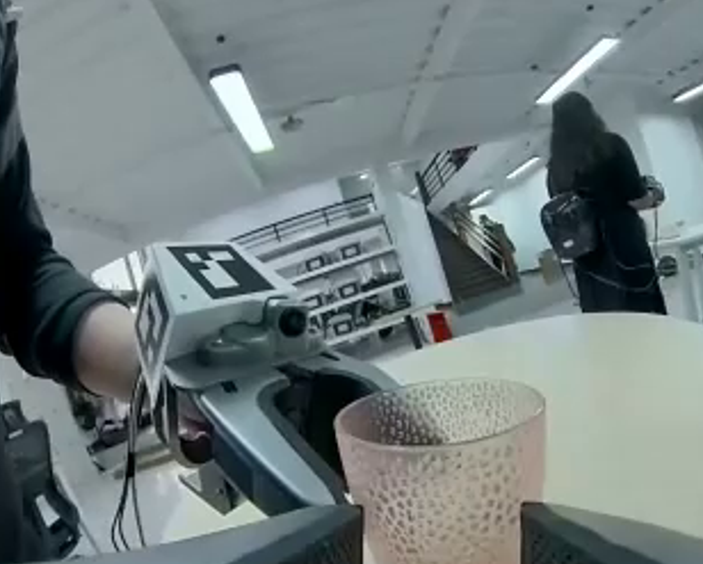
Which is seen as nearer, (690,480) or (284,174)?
(690,480)

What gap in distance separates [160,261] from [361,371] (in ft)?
0.456

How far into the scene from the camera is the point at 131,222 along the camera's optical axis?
427.5cm

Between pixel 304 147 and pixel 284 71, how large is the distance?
1.431 meters

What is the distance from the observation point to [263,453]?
0.449ft

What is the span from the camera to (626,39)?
2689 mm

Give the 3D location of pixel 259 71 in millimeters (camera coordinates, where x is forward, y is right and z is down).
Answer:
(2666, -790, -1678)

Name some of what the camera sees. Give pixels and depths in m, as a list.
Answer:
- cup (443,512): 0.093 m

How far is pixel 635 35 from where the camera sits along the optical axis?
2.513 m

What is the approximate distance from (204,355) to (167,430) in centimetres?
5.0

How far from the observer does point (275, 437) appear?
0.479ft

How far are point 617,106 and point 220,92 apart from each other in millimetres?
4959

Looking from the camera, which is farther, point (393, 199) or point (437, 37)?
point (393, 199)

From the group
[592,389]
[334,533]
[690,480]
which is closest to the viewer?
[334,533]

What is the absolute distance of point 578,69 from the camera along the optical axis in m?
2.677

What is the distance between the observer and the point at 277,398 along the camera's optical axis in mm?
180

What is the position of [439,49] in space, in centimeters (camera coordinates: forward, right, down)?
(275.7, 67.2, -208.5)

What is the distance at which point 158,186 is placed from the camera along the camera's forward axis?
3721 mm
